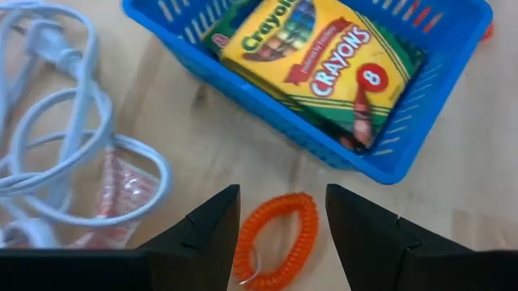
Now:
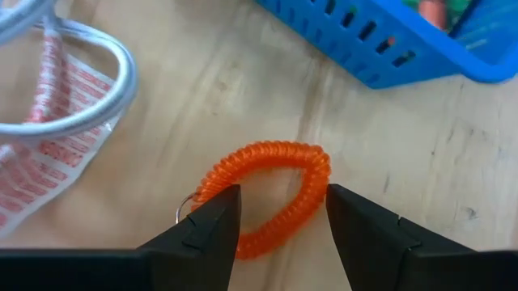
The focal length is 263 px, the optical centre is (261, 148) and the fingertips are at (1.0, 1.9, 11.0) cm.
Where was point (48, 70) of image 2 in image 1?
[111, 175]
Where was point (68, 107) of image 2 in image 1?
[125, 200]
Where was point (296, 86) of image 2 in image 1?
[281, 166]
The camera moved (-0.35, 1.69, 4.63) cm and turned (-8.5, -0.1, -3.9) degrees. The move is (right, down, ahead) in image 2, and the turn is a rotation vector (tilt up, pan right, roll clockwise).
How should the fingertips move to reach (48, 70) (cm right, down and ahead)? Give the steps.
Match in image 1: (111, 175)
Lens distortion: small
Without the rotation = (111, 175) rotated by (8.5, 0.1, 3.9) degrees = (112, 126)
Disparity in x = 112 - 48 = 64 px
Pixels from centre = 112 - 261 = -149 px
Depth = (focal length * move right - pixels from centre * move ahead) / disparity = (263 * (-0.35) - (-149) * 4.63) / 64 = (-92.05 - (-689.87)) / 64 = 597.82 / 64 = 9.3 cm
Right of the camera = (x - centre x) * depth / focal length = (48 - 261) * 9.3 / 263 = -7.5 cm
Down from the camera = (y - centre y) * depth / focal length = (70 - 148) * 9.3 / 263 = -2.8 cm
Offset = (right, down, depth) - fingertips = (-7.5, -2.8, 9.3) - (1.0, 1.9, 11.0) = (-8.5, -4.7, -1.7) cm
Is that point where the fingertips would close? no
